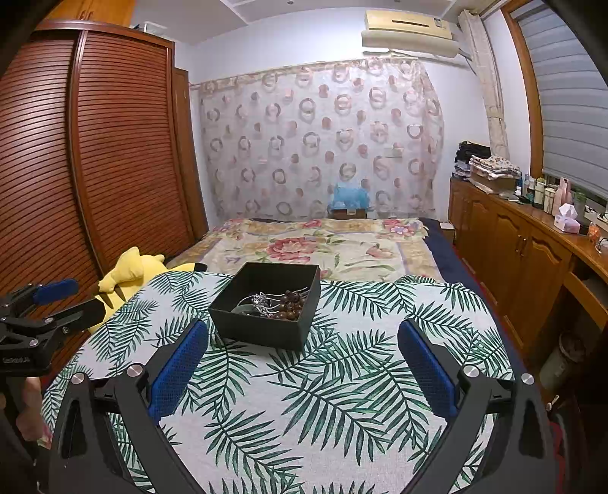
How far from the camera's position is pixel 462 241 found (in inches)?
65.22

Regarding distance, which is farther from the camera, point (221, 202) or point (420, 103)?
point (221, 202)

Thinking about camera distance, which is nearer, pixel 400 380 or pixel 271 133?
pixel 400 380

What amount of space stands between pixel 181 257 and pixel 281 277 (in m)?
0.937

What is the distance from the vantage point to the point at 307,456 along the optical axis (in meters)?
0.160

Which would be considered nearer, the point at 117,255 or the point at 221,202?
the point at 117,255

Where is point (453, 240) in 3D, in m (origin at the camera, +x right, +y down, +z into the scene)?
(1.387, -0.145, 1.842)

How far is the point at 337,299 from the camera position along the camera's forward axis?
37.2 cm

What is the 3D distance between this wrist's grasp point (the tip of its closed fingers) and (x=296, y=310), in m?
0.191

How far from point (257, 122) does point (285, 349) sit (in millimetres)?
2155

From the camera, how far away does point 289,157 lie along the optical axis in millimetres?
2018

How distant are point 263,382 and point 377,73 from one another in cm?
226.9

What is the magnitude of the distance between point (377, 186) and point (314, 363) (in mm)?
1997

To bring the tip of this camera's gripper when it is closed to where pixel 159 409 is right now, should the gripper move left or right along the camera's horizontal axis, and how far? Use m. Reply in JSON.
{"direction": "left", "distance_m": 0.050}

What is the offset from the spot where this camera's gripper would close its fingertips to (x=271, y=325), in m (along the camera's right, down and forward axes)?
(-0.038, 0.046, 0.140)

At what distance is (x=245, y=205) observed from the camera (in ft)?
7.533

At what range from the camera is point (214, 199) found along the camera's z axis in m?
2.335

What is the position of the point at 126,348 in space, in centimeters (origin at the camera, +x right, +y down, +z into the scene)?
(-29.6, 15.4, 28.7)

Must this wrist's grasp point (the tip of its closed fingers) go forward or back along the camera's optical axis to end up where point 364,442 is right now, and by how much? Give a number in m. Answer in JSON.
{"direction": "forward", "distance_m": 0.037}

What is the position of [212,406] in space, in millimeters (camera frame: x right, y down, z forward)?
(-103, 172, 215)

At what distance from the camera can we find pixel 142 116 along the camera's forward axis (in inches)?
33.90

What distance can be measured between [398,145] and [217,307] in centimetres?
203.7

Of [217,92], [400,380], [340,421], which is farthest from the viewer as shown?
[217,92]

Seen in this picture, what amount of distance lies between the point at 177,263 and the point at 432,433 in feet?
3.832

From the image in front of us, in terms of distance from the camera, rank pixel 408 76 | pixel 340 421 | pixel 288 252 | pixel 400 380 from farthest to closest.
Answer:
pixel 408 76 > pixel 288 252 > pixel 400 380 > pixel 340 421

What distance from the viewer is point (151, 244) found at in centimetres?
106.6

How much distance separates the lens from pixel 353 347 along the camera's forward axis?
28.0cm
